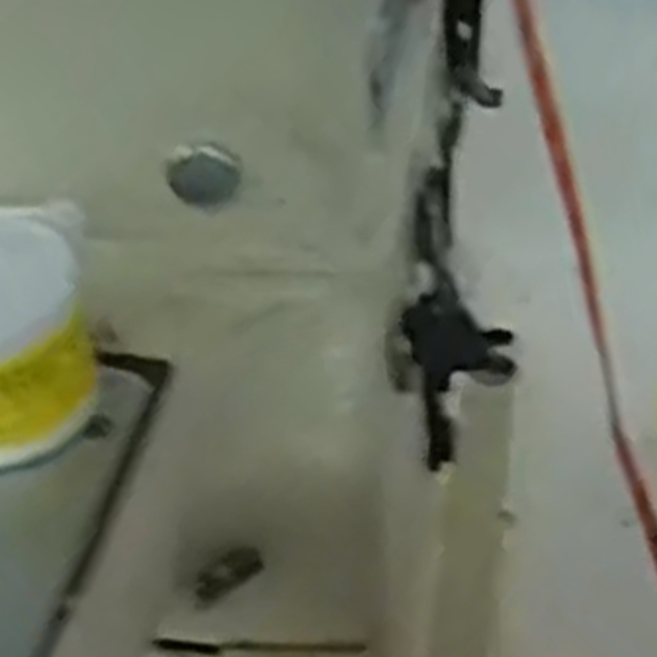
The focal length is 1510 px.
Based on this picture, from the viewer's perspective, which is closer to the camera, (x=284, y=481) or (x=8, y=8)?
(x=8, y=8)

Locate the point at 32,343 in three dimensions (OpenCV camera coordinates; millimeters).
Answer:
(-51, 2, 267)

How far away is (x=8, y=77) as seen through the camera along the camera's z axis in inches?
11.53

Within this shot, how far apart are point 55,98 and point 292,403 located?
0.078 meters

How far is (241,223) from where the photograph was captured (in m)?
0.304

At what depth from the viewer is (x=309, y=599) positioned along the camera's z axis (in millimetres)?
351

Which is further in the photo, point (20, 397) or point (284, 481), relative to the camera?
point (284, 481)

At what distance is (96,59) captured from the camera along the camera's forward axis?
0.288m

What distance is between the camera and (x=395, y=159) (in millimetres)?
337

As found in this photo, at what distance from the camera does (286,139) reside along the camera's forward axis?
0.294m

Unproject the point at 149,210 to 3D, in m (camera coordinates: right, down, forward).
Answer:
(-0.036, -0.024, 0.303)

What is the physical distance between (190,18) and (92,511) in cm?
9.1

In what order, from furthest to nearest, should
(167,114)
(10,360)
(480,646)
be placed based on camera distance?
(480,646) → (167,114) → (10,360)

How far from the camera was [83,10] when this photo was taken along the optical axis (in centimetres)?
28.2

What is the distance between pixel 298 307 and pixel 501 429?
17.6cm

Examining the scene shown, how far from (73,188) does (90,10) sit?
39 mm

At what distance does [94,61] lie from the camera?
28.9 cm

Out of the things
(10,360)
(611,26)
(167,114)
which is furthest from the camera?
(611,26)

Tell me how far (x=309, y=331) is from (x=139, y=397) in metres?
0.041

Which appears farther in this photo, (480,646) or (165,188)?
(480,646)

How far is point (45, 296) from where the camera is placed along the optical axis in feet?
0.892

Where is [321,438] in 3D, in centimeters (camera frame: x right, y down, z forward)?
(-0.1, 2.3, 31.9)

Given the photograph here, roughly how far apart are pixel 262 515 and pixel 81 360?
67 millimetres
